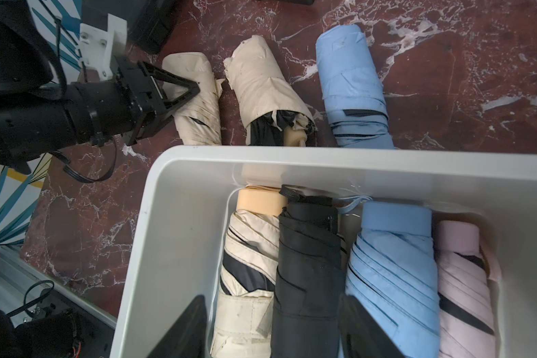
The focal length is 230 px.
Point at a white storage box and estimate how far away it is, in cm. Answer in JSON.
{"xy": [536, 198], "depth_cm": 12.9}
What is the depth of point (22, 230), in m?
0.537
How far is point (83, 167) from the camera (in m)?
0.456
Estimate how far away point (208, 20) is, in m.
0.409
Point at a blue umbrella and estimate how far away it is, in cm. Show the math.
Position in the image: (352, 88)
Edges: (323, 95), (381, 84)
Apparent size = sqrt((381 - 323)^2 + (95 - 84)^2) = 59 px
True size: about 6.4 cm
Distance from the camera = focal length * true size / apparent size = 230 * 6.4 / 59 = 24.9 cm
